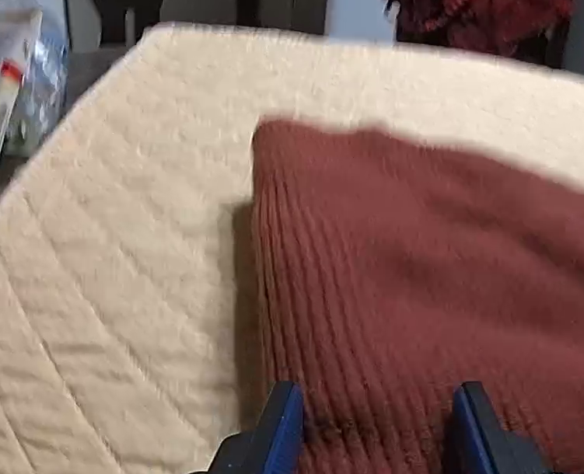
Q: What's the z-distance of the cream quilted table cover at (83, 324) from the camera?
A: 19.3 centimeters
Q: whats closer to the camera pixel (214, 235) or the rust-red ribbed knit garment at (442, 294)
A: The rust-red ribbed knit garment at (442, 294)
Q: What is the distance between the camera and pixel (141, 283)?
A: 21.3 centimeters
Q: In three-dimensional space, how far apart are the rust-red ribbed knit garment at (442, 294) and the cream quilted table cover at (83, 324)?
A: 14.9 centimeters
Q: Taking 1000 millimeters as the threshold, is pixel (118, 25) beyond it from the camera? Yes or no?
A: No
